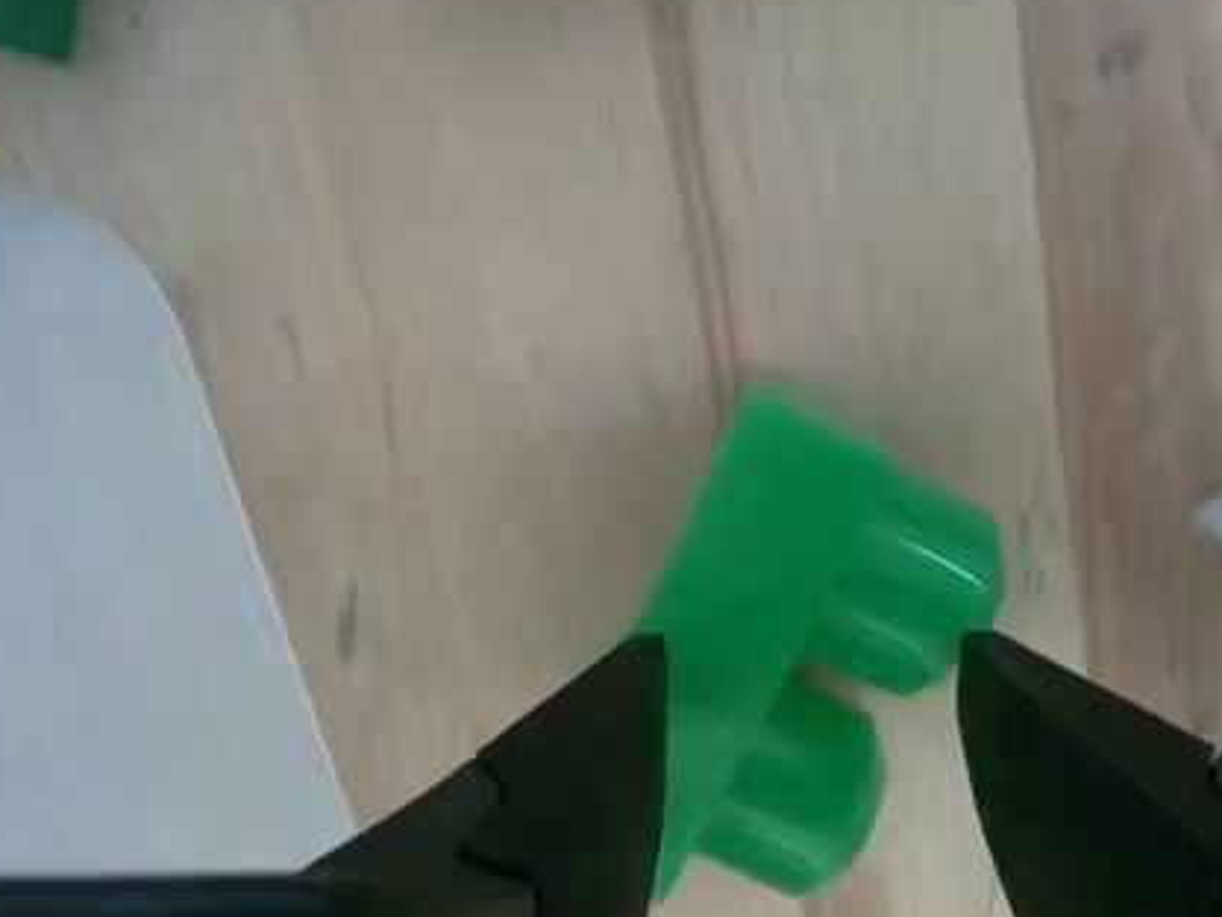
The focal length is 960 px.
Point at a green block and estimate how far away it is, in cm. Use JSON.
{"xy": [838, 562], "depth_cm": 11.5}
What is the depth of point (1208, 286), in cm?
13.0
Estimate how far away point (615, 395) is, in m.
0.140
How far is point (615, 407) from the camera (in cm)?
14.1
